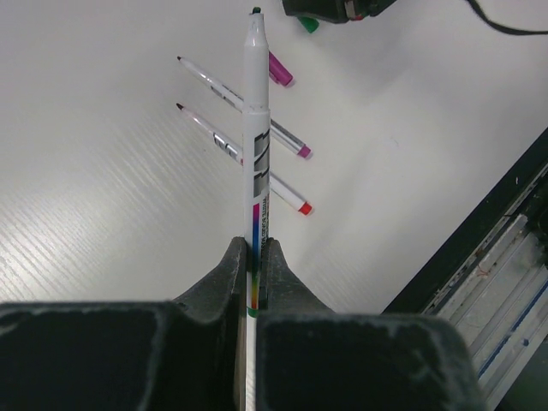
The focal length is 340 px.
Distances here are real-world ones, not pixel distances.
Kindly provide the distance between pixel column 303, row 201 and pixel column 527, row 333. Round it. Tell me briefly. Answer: About 0.24 meters apart.
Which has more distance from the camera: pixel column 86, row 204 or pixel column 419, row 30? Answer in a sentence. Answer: Pixel column 419, row 30 is the farther one.
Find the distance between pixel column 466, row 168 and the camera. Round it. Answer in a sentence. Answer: The camera is 0.32 meters from pixel column 466, row 168.
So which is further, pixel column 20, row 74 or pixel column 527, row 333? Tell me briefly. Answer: pixel column 527, row 333
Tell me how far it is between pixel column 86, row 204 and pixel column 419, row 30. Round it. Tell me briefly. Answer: Best guess: 0.34 meters.
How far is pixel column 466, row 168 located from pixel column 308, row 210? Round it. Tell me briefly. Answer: Close to 0.17 meters.
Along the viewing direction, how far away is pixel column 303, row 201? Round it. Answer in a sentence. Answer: The depth is 0.27 meters.
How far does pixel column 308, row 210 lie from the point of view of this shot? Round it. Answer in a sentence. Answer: It's about 0.27 meters away.
